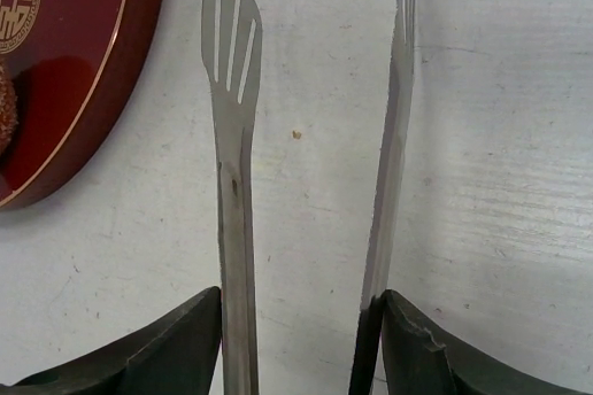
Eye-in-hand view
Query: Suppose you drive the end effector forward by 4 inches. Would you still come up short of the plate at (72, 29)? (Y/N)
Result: Y
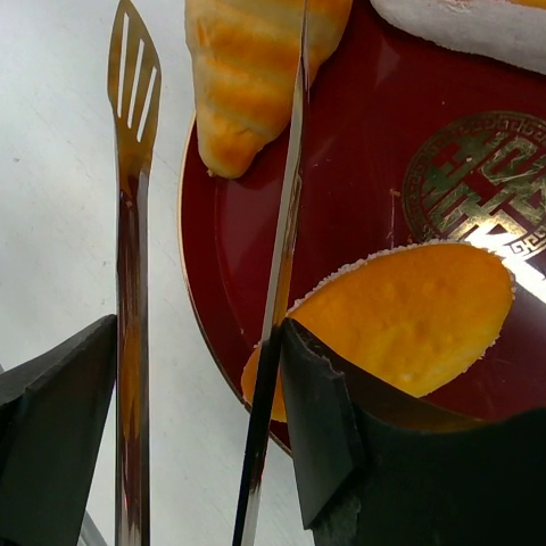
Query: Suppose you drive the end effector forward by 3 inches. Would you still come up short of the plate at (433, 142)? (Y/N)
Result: Y
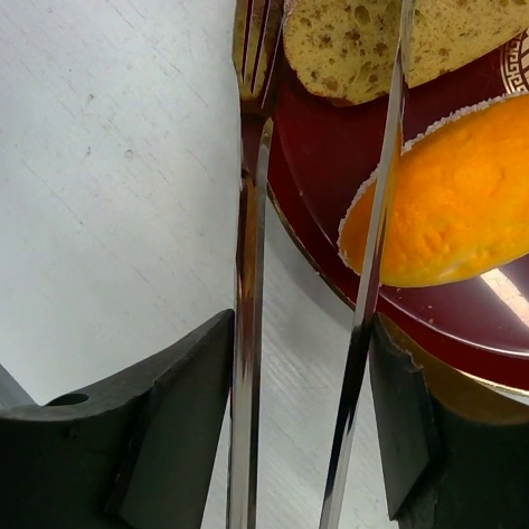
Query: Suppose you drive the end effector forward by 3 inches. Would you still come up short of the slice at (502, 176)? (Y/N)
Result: N
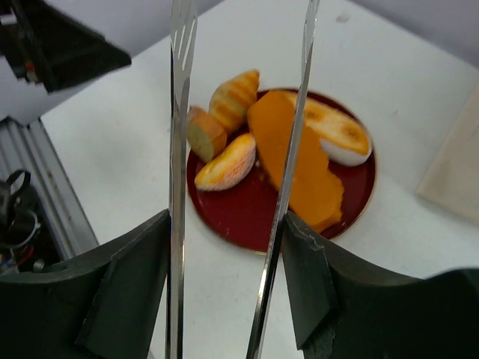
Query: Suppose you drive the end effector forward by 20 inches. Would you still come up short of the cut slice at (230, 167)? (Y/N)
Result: N
